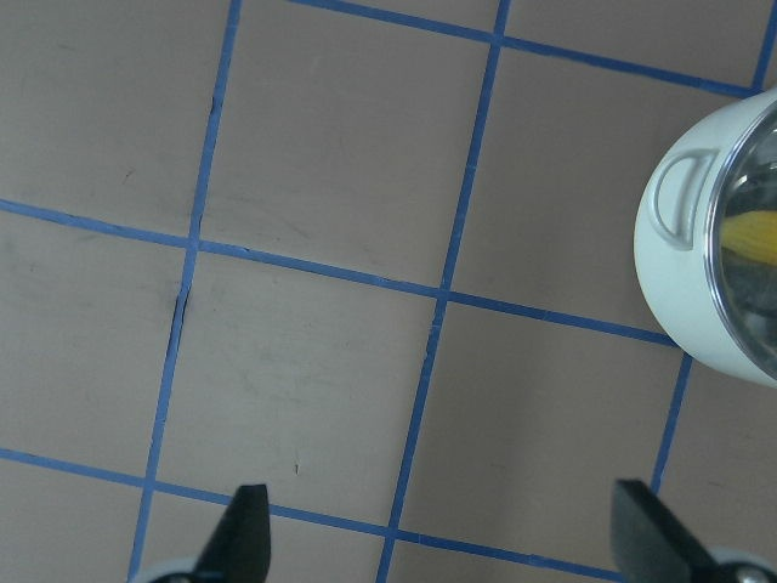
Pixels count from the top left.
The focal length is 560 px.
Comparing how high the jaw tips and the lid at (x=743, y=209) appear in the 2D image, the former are lower.
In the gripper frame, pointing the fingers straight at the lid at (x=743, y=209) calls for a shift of 27.6 cm to the right and 9.4 cm up.
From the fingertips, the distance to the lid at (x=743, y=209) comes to 42.4 cm.
